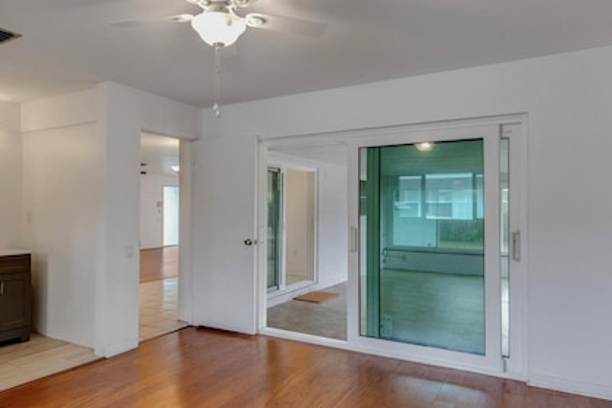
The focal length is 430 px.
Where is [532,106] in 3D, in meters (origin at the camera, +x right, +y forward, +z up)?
(1.62, 3.23, 0.70)

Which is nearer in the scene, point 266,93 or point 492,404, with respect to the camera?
point 492,404

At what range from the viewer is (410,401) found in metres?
2.88

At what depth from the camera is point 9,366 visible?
3341 millimetres

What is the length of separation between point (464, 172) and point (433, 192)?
0.29 m

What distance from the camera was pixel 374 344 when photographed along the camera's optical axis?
383 cm

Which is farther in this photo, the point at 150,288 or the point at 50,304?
the point at 150,288

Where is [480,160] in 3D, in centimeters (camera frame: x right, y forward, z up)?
(136, 348, 33)

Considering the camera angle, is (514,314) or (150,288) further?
(150,288)

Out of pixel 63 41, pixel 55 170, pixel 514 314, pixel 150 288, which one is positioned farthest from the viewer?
pixel 150 288

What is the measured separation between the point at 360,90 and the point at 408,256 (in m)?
1.50

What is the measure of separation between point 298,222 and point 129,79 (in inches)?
154

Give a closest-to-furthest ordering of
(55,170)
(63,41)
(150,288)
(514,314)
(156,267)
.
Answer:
(63,41)
(514,314)
(55,170)
(150,288)
(156,267)

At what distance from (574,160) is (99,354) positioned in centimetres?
398

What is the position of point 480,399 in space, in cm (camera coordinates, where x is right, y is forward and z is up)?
(117, 292, -132)

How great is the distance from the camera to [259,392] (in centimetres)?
298

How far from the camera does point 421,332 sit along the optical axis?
146 inches

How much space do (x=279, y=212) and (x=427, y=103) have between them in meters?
3.08

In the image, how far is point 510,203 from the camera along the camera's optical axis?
3.35m

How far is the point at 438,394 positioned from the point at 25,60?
377cm

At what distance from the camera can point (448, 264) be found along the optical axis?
3614 millimetres

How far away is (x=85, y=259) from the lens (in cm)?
381

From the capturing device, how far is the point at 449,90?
11.5ft
